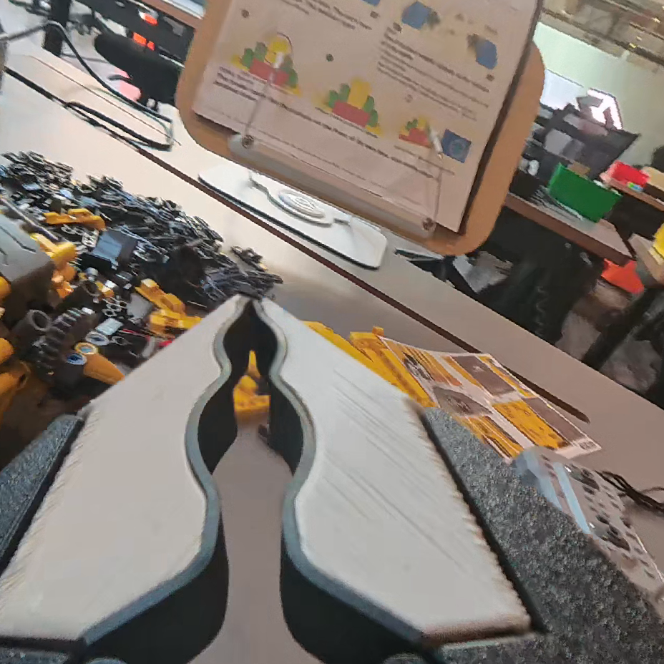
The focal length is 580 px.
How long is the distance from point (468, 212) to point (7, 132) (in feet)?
1.470

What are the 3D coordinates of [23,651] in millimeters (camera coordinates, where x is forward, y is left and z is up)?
(56, 33, -34)

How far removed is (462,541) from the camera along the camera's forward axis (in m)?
0.076

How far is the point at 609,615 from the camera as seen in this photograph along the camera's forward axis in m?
0.069

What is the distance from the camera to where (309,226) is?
660 millimetres

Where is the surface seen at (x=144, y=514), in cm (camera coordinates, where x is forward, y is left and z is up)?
(7.4, 2.6, -2.5)

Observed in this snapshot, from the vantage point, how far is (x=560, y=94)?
4755 mm

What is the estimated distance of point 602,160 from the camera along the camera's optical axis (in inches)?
105.01

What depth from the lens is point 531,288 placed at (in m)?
2.301

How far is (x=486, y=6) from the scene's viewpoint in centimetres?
62.1

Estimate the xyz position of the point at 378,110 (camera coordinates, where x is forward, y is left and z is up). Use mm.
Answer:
(582, -40, 212)

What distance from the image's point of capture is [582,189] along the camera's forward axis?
201.9cm

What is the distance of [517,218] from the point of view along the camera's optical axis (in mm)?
1882
